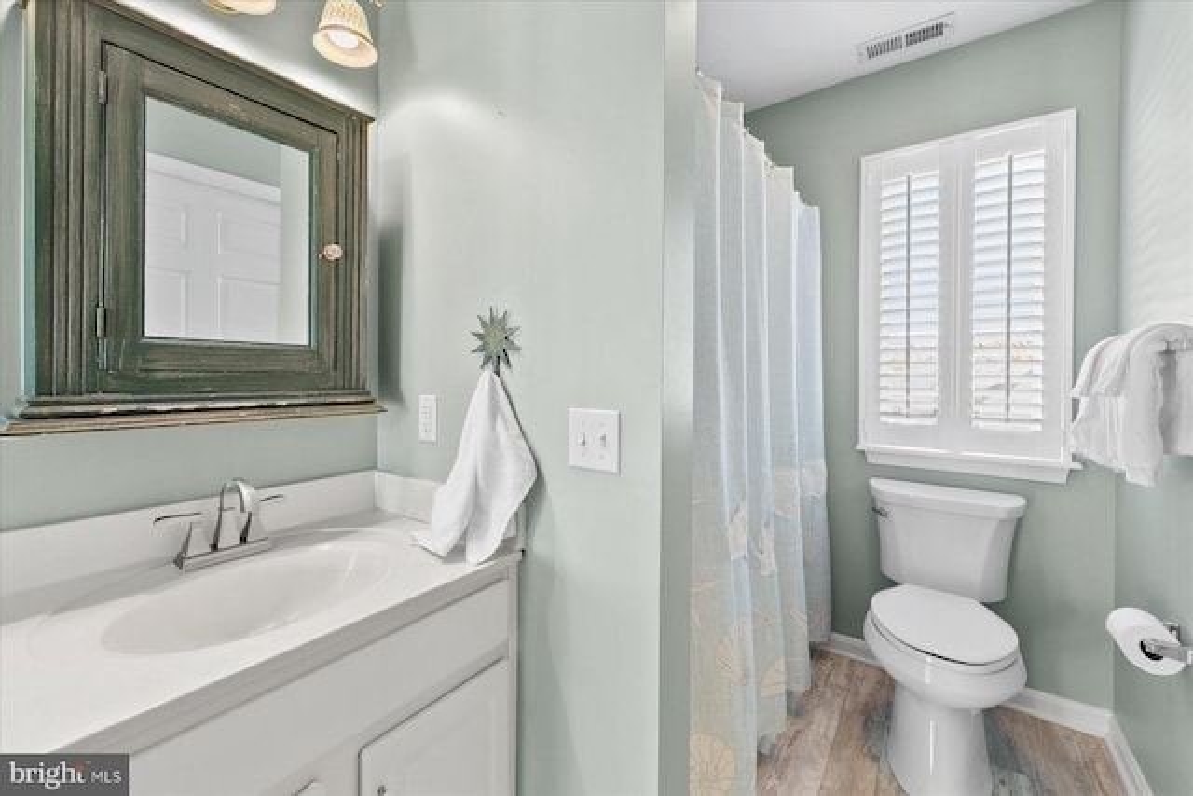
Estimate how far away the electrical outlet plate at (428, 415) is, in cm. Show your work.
Endpoints: (427, 394), (427, 442)
True size ≈ 12.1 cm
Size in pixels = 442 - 394 = 48 px
Focal length ≈ 530 px
Distance from the camera = focal length × true size / size in pixels = 530 × 12.1 / 48 = 133.6 cm
